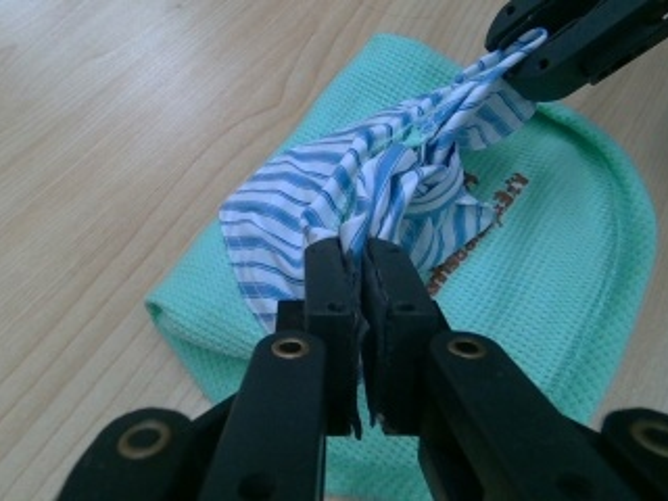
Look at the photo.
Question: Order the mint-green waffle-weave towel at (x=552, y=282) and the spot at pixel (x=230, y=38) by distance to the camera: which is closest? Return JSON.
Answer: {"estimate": "mint-green waffle-weave towel at (x=552, y=282)"}

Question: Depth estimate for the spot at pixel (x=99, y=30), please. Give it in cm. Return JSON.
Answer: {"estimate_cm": 24.6}

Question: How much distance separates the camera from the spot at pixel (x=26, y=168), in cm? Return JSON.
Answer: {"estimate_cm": 20.0}

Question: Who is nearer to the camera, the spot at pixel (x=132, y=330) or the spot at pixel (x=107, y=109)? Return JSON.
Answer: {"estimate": "spot at pixel (x=132, y=330)"}

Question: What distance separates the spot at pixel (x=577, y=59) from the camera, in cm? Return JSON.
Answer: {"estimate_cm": 13.3}

